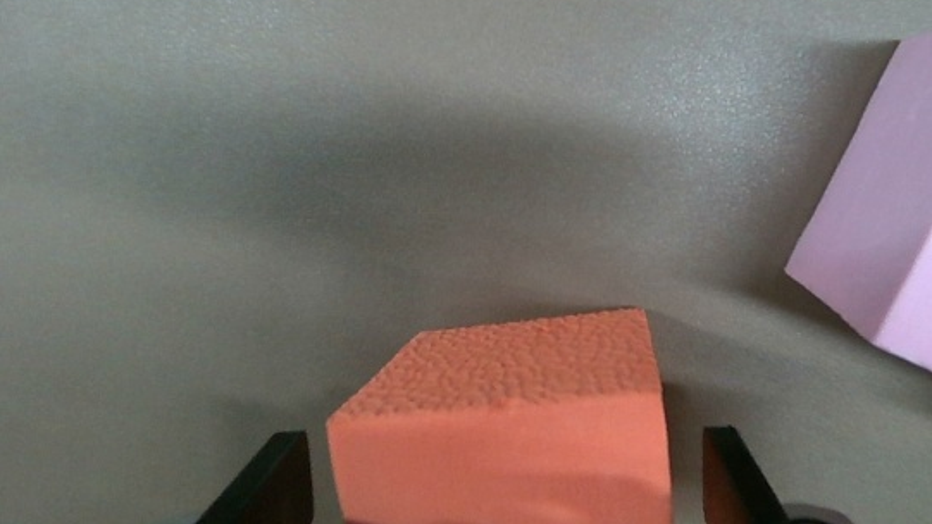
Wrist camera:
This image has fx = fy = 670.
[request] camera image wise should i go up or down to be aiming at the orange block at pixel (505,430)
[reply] Go up to aim at the orange block at pixel (505,430).
